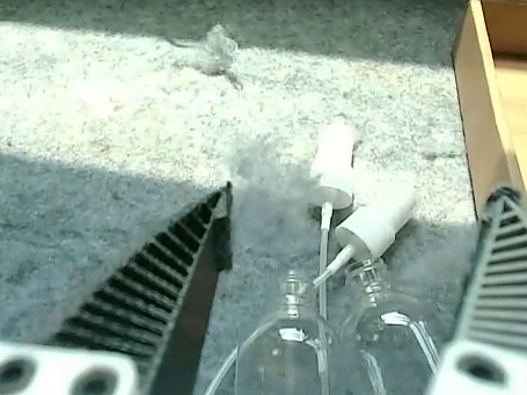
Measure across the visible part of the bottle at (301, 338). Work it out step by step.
True size ~ 3.8 cm
Endpoints: (249, 338), (337, 338)
Size in the image = 337 - 249 = 88 px
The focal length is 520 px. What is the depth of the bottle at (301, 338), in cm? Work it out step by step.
Distance from the camera = focal length * true size / size in the image = 520 * 3.8 / 88 = 22.5 cm
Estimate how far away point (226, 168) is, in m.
0.276
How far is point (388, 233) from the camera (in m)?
0.238
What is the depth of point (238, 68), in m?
0.318
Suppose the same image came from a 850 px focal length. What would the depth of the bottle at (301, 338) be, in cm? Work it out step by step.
Distance from the camera = focal length * true size / size in the image = 850 * 3.8 / 88 = 36.7 cm
